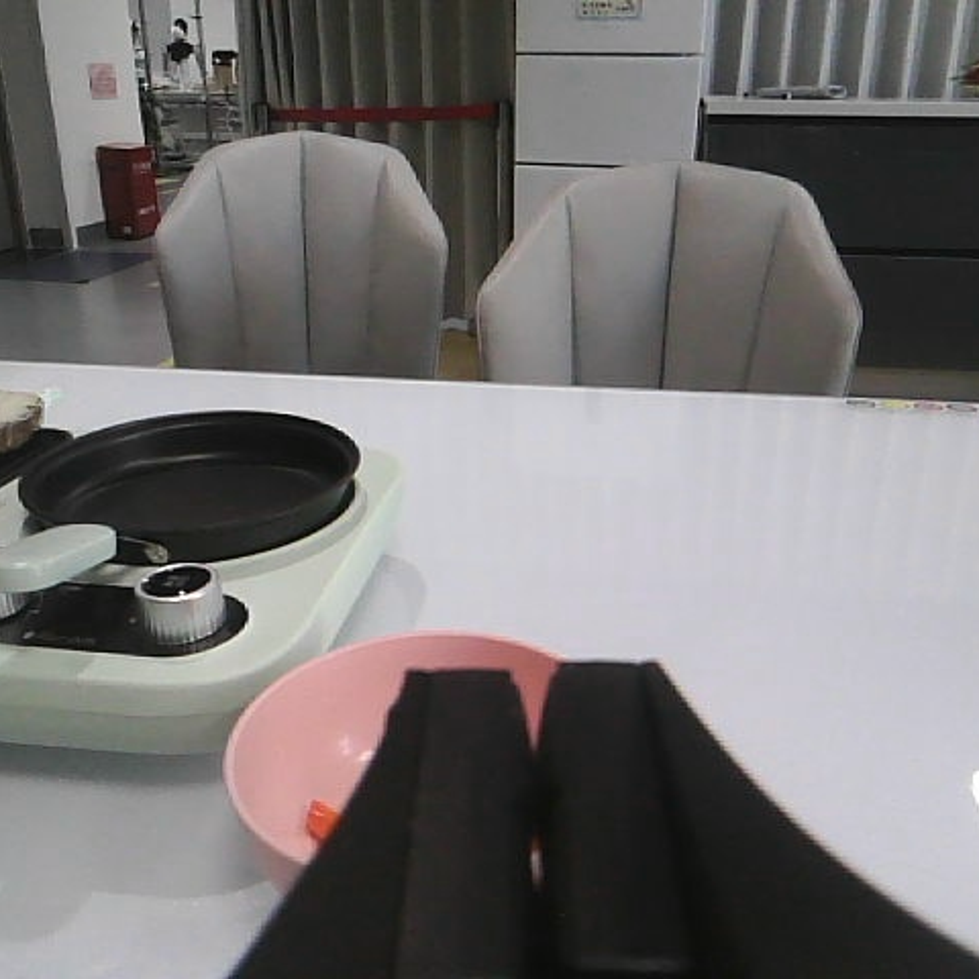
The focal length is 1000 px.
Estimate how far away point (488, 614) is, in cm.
53.1
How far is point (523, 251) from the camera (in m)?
1.309
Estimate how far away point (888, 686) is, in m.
0.474
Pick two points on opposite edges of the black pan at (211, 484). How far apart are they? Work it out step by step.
Real size ≈ 16.2 cm
Edge pixels: (19, 486), (351, 486)
Apparent size = 351 - 19 = 332 px
